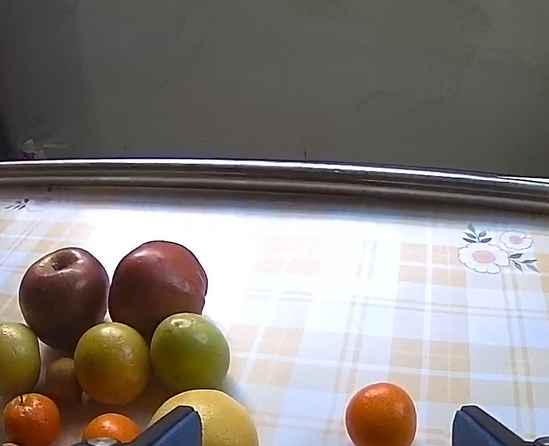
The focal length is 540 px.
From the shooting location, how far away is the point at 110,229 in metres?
0.463

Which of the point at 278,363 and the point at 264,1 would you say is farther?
the point at 264,1

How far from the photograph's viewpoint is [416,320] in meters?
0.335

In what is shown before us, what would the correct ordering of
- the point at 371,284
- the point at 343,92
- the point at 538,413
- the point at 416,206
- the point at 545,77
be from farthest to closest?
1. the point at 343,92
2. the point at 545,77
3. the point at 416,206
4. the point at 371,284
5. the point at 538,413

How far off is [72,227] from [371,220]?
268mm

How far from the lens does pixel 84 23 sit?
1496 mm

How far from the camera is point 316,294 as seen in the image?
36.8 cm

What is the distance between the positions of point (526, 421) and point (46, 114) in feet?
5.780

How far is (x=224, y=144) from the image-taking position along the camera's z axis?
1.601 metres

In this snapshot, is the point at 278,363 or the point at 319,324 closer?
the point at 278,363

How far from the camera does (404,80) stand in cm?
137.0

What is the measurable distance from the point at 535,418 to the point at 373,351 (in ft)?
0.348

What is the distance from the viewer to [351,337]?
12.97 inches

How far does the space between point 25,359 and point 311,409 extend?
0.568 ft

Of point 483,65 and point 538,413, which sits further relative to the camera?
point 483,65

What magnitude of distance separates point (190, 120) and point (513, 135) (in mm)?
922

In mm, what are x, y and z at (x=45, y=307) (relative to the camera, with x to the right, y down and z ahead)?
(-145, 49, 315)

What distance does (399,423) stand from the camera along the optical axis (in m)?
0.240

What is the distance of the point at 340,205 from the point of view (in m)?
0.461

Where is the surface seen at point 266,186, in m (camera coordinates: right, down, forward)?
(-0.007, -0.033, 0.484)

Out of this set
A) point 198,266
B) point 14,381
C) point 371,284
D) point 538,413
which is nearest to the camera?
point 538,413

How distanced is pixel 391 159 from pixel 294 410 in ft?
4.221

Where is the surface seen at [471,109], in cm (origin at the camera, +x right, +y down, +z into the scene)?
(51.9, -31.3, 135.8)
